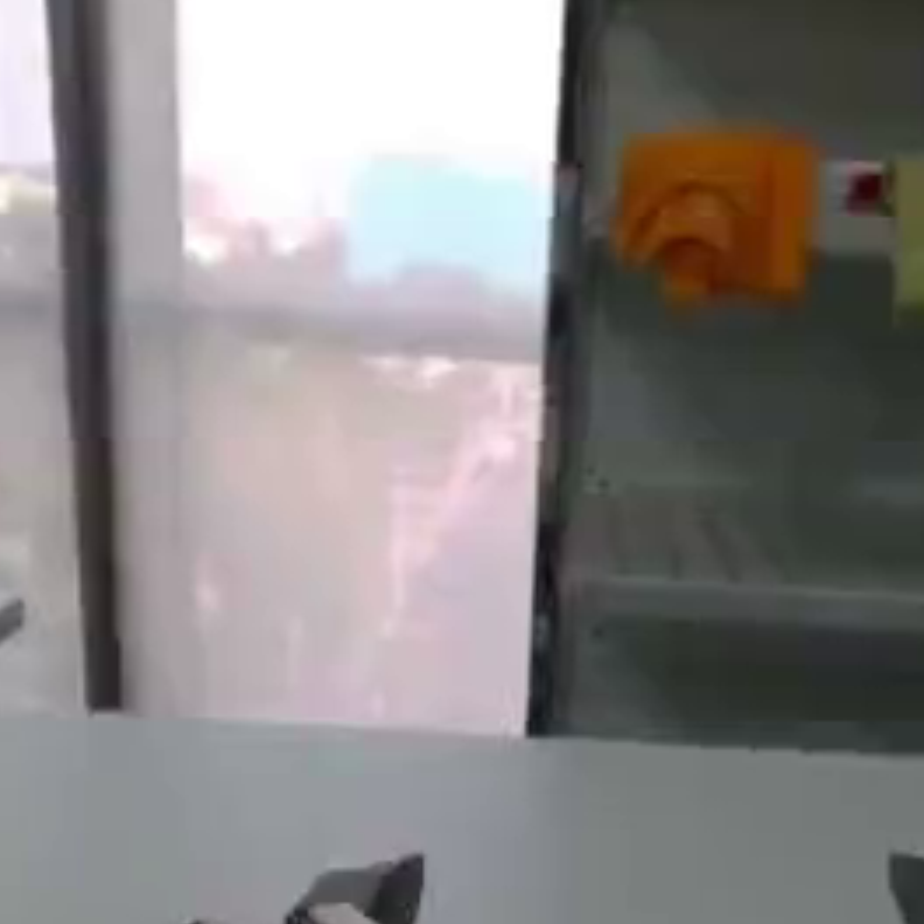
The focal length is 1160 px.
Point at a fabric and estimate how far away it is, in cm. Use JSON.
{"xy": [715, 183], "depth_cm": 105.8}
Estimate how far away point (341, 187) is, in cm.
164.2
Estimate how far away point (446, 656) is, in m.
1.817
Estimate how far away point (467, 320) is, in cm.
167.6
